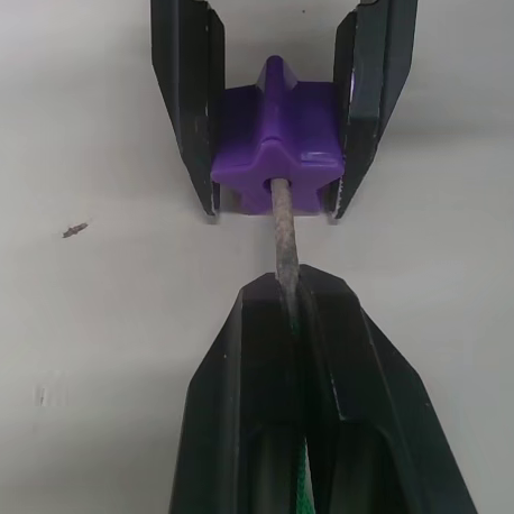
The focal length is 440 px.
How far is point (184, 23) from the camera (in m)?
0.096
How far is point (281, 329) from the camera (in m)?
0.068
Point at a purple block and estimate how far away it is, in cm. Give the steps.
Location: (278, 124)
Opposite edges: (221, 134), (337, 134)
Span in the image = 337 - 221 = 116 px
True span: about 2.8 cm
Distance from the camera = focal length * true span / span in the image = 440 * 2.8 / 116 = 10.6 cm
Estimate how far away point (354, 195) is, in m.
0.118
